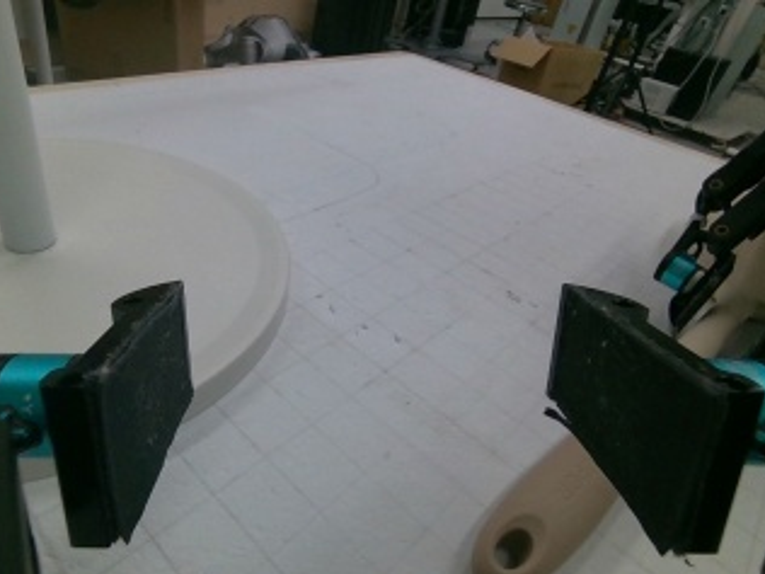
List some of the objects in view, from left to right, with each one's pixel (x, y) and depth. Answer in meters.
- cardboard box: [107, 37], 2.126 m
- cardboard box: [562, 73], 2.590 m
- black tripod: [608, 85], 2.920 m

